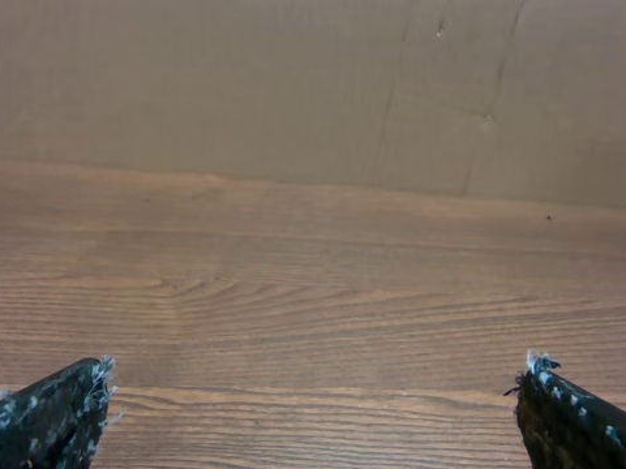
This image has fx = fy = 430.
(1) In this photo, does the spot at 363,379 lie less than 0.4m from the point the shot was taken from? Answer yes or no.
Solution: Yes
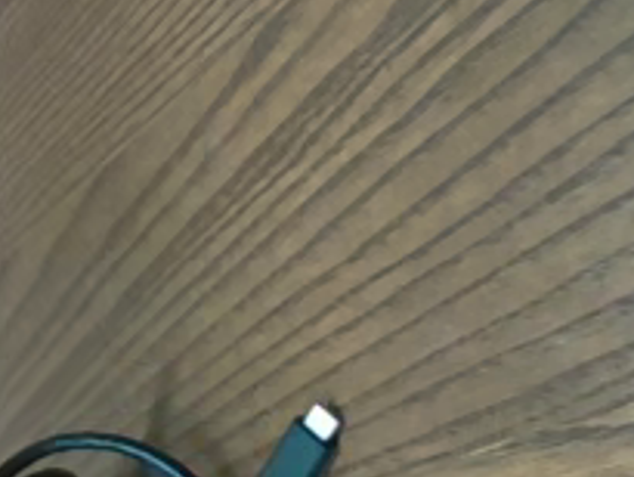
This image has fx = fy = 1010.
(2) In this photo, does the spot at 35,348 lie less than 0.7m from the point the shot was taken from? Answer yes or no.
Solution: Yes
